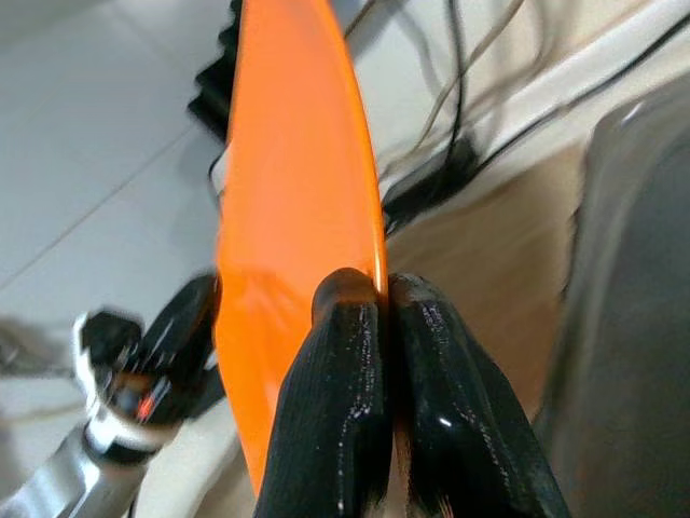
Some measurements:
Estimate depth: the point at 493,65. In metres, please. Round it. 0.42 m
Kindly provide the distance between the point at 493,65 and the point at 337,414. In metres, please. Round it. 0.44 m
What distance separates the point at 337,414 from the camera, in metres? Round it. 0.06 m
